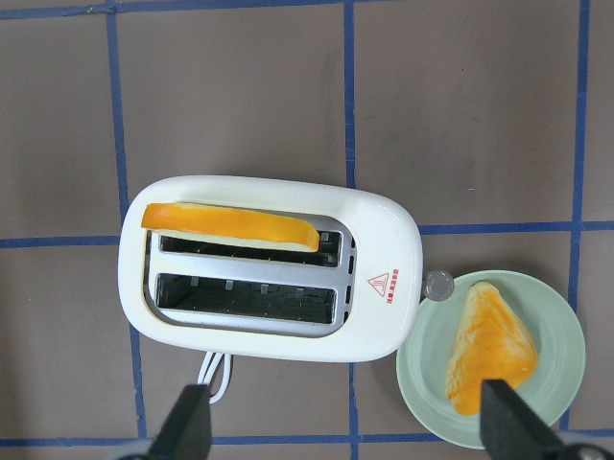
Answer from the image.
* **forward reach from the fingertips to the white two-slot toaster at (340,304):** 15.8 cm
